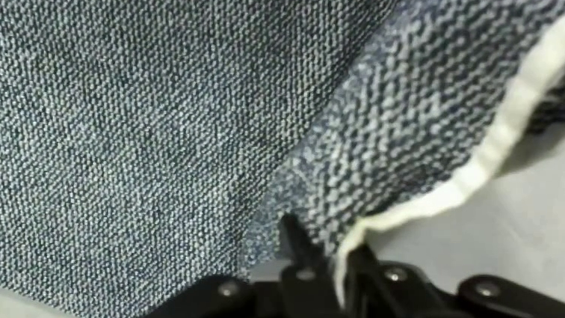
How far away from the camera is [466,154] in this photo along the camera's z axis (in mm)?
156

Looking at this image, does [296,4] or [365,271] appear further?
[296,4]

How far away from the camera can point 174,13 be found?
0.268 m

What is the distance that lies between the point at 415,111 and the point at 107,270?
207 mm

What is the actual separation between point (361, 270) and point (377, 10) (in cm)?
17.2

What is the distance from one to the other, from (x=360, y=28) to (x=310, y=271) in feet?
0.570

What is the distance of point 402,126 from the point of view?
0.506 feet

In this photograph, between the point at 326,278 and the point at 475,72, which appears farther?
the point at 475,72

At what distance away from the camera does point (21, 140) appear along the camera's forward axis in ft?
0.909

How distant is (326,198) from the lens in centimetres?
15.7

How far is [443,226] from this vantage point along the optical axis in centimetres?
32.4

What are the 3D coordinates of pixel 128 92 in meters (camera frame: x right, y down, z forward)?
(-0.079, -0.034, 0.275)

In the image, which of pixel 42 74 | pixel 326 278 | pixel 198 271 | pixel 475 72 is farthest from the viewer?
pixel 198 271

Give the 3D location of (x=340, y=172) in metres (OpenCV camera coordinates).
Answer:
(0.016, 0.004, 0.157)

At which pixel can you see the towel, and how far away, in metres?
[104, 105], 0.275 metres

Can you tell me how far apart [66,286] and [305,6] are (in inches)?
7.75

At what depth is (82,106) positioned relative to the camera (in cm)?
27.5

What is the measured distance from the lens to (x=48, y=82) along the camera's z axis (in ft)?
0.892
